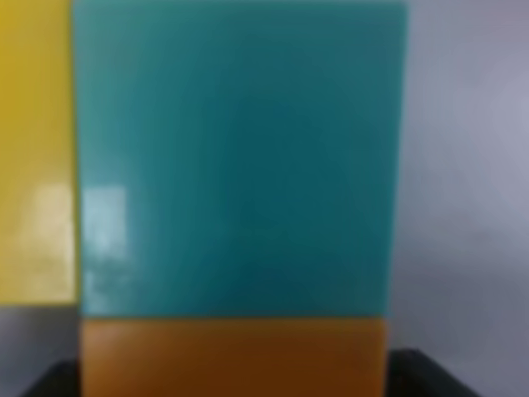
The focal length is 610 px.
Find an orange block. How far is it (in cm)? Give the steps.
Position in the image: (234, 392)
Opposite edges: (82, 394), (382, 394)
Apparent size = 382 − 82 = 300 px
True size ≈ 4.6 cm
Distance = focal length × true size ÷ apparent size = 610 × 4.6 ÷ 300 = 9.4 cm
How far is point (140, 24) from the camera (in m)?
0.082
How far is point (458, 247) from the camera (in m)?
0.120
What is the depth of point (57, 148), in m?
0.087
